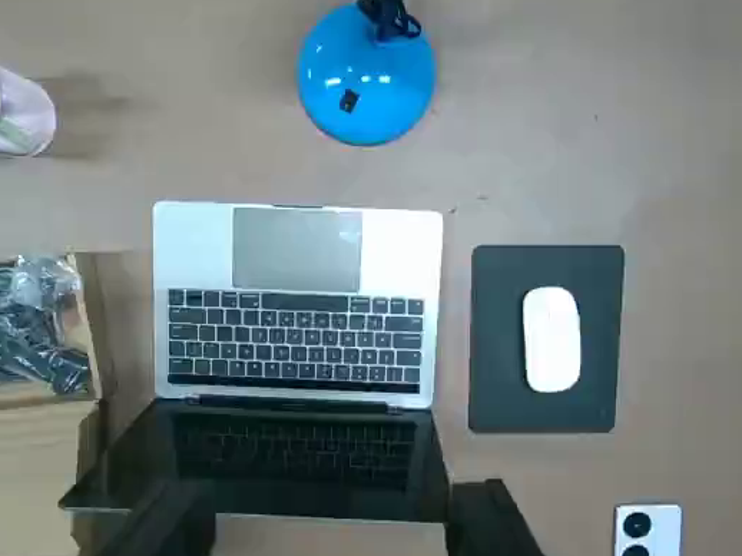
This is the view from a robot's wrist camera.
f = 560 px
Q1. If the arm is centered on the silver laptop at (302, 304) and needs to be centered on the mouse at (549, 305), does it move right or left in the camera view?
A1. Right

Q2. A tally swapped the sizes of the two items. Which item, the silver laptop at (302, 304) or the mouse at (549, 305), did it record as the small one?
A2. The silver laptop

Q3. When carrying the mouse at (549, 305) past obstacles, does the arm need more clearance than with the silver laptop at (302, 304)?
A3. No

Q4. A box must be placed so both the mouse at (549, 305) and the silver laptop at (302, 304) are to its right in the image. Which one should it sit just beside, the silver laptop at (302, 304) or the mouse at (549, 305)?
A4. The silver laptop

